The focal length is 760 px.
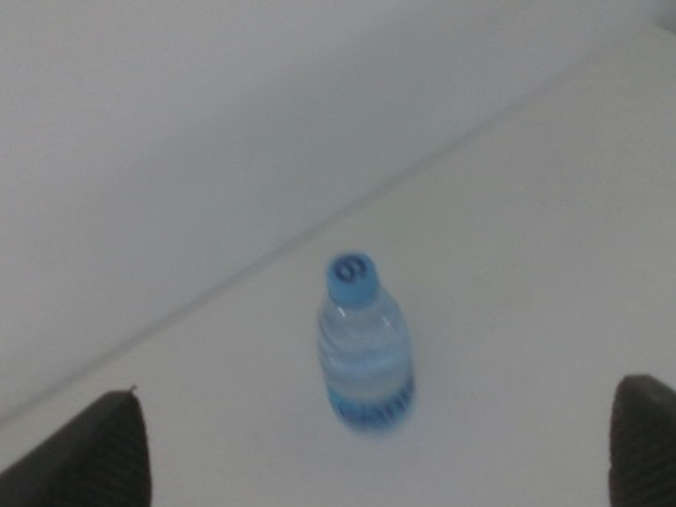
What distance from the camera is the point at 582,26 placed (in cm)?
77.2

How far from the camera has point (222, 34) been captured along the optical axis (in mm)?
532

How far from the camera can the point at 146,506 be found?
0.387ft

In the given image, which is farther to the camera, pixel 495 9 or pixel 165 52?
pixel 495 9

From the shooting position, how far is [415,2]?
61.9 centimetres

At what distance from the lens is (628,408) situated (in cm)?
11.1

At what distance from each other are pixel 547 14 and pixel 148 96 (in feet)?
1.335

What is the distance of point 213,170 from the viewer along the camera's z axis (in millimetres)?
607

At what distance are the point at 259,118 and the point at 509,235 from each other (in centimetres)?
24.9

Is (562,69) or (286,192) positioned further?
(562,69)

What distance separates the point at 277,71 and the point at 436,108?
7.78 inches

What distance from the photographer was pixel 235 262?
0.691m

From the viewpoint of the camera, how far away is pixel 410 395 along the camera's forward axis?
0.569 meters

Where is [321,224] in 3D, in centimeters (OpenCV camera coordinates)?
(-1.6, -2.8, 72.6)

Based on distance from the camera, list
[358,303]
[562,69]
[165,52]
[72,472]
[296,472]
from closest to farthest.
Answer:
[72,472], [358,303], [165,52], [296,472], [562,69]

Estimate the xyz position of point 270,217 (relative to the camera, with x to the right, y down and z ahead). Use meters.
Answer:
(-0.060, -0.032, 0.682)

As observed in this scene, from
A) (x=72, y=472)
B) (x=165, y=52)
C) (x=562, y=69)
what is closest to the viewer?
(x=72, y=472)

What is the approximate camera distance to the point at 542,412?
0.573m

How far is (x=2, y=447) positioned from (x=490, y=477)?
15.37 inches

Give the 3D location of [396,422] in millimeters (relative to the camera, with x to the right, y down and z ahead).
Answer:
(45, 129, 582)

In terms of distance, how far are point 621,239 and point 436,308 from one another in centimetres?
17.2

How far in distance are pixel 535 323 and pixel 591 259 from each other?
81mm
